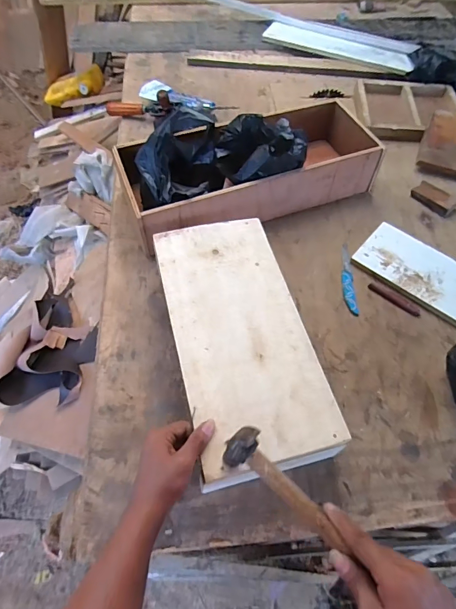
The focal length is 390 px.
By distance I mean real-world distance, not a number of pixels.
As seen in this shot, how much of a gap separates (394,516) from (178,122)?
75.5 cm

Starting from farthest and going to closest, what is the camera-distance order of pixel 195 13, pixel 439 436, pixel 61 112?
pixel 61 112
pixel 195 13
pixel 439 436

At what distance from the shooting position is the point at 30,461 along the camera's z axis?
37.40 inches

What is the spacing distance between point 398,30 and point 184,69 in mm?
791

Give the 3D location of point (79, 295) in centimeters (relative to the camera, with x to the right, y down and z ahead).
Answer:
(-44.4, -2.6, 115.4)

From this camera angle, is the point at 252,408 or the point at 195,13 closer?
the point at 252,408

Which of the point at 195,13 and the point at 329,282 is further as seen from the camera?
the point at 195,13

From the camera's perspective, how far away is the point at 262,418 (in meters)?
0.523

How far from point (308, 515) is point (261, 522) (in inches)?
6.66

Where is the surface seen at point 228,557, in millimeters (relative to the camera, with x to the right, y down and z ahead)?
(1, 574, 878)

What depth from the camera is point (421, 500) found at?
56.9cm

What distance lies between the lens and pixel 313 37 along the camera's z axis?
1.284 meters

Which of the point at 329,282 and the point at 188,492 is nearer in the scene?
the point at 188,492

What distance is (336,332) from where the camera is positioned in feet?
2.378

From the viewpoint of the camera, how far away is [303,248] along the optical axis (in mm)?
836

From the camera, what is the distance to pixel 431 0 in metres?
1.515

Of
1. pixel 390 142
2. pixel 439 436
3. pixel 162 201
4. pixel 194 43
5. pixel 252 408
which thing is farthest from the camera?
pixel 194 43

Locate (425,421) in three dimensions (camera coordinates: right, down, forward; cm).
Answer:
(32.6, 19.3, 63.7)

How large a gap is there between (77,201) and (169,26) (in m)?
0.657

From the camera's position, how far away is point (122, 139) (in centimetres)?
103.0

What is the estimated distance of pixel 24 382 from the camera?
3.237 feet

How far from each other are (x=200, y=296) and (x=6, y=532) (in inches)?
50.38

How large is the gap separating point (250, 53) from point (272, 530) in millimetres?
1321
